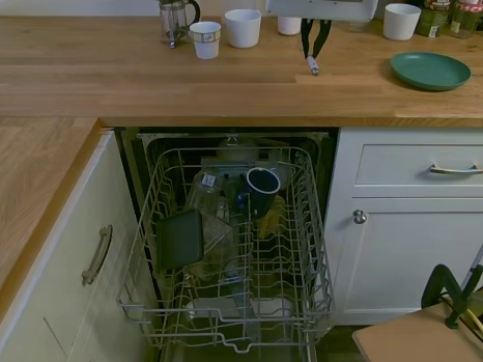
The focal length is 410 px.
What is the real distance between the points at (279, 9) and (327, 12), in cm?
8.9
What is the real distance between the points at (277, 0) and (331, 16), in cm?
10.6
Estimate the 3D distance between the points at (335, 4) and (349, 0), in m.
0.026
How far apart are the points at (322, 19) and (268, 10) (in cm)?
10.5
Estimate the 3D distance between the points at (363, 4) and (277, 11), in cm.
15.6
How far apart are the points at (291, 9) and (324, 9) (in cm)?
6.1
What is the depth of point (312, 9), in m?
0.753
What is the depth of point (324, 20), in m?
0.777
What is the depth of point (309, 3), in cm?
74.3
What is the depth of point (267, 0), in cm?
74.3
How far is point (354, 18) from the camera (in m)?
0.763
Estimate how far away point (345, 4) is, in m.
0.742
